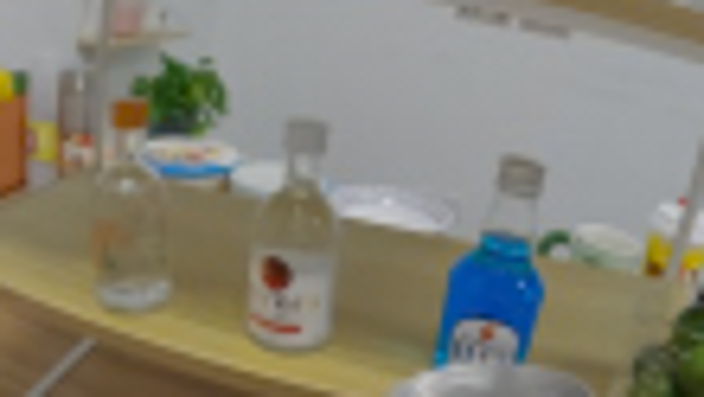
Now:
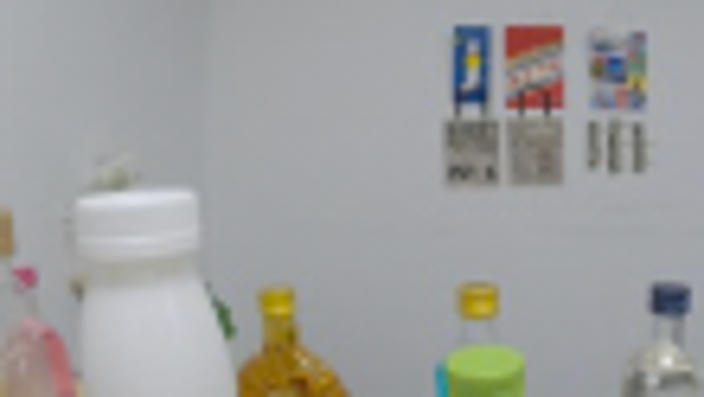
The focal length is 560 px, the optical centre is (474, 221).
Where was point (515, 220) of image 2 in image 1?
[517, 64]
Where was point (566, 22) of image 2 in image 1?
out of view
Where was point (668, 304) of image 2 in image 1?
out of view
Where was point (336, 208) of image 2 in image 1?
[345, 21]
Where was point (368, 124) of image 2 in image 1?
out of view
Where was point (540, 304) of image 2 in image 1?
[525, 150]
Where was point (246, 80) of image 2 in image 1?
out of view
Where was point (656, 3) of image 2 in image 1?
out of view
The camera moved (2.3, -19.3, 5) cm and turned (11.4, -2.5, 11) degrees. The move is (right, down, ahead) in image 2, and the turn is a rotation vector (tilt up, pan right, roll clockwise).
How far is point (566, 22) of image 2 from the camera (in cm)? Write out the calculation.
Match in image 1: out of view, so can't triangulate
Depth ≈ 185.7 cm
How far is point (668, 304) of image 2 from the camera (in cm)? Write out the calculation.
Match in image 1: out of view, so can't triangulate
Depth ≈ 23.6 cm
